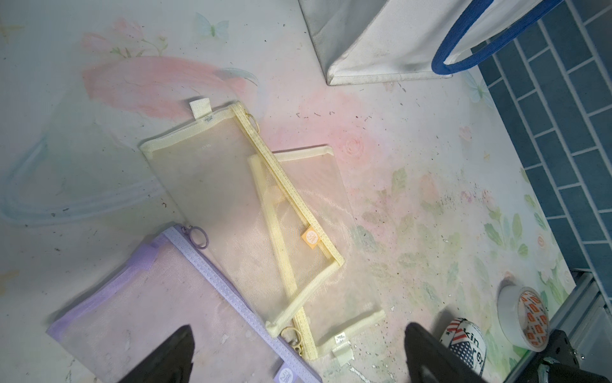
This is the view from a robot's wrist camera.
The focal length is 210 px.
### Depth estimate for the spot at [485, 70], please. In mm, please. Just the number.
547

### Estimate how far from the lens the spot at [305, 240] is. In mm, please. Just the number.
265

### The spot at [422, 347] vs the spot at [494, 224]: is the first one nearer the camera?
yes

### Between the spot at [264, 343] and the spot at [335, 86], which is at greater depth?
spot at [335, 86]

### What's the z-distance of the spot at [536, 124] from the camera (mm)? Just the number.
503

